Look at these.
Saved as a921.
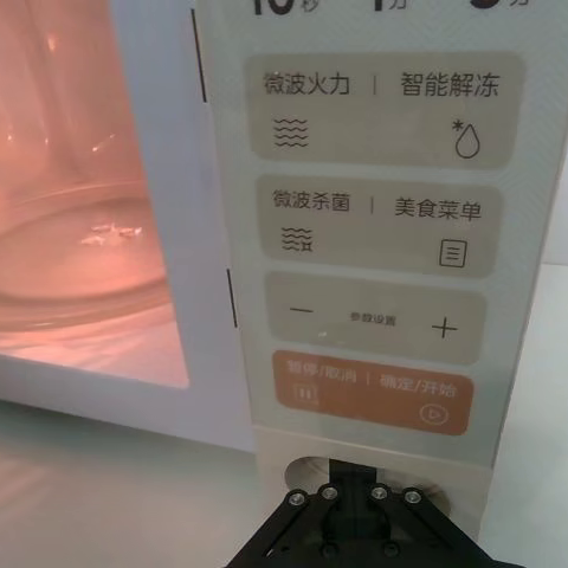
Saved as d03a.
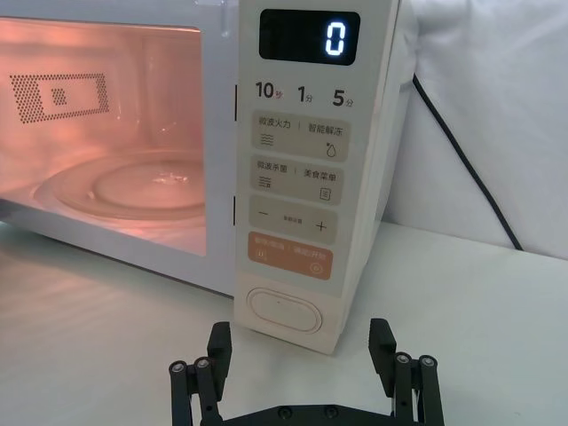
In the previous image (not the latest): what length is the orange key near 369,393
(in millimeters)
59

